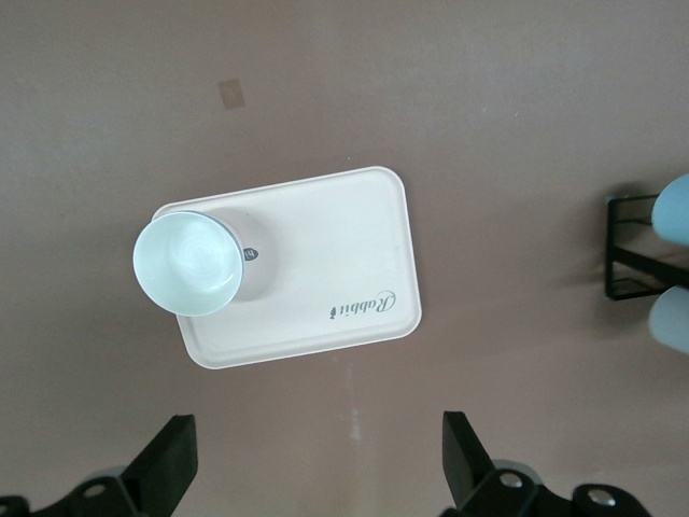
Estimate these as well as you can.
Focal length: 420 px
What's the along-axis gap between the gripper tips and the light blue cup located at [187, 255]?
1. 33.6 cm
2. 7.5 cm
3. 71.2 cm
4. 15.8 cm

1.

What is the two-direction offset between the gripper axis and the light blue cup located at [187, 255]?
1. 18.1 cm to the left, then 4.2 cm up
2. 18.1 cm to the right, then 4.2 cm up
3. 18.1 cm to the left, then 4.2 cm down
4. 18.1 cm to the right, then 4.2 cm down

1.

